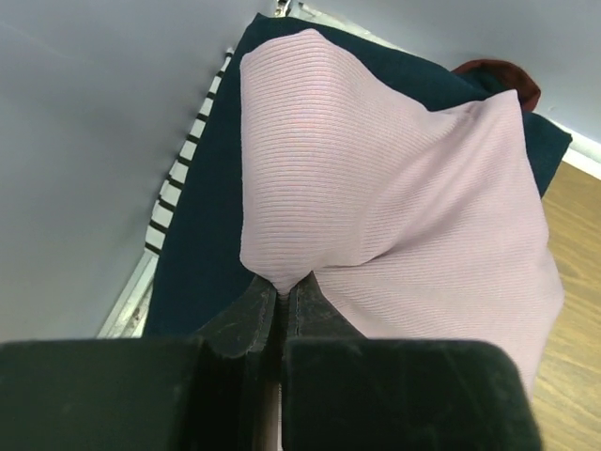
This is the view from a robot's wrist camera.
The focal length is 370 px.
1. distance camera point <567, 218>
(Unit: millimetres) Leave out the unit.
274
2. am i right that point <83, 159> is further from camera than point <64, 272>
no
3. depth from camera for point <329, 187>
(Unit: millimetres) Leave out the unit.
132
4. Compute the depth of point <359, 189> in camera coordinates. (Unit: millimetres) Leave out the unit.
145
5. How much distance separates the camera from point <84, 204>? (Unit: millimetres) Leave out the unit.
228
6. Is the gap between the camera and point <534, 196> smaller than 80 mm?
no
